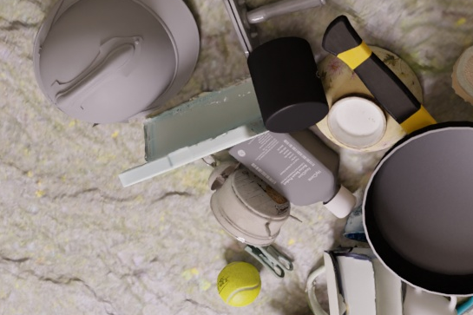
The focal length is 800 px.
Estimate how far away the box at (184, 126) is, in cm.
99.7
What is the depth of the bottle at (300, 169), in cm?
103.8
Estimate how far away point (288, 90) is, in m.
0.912
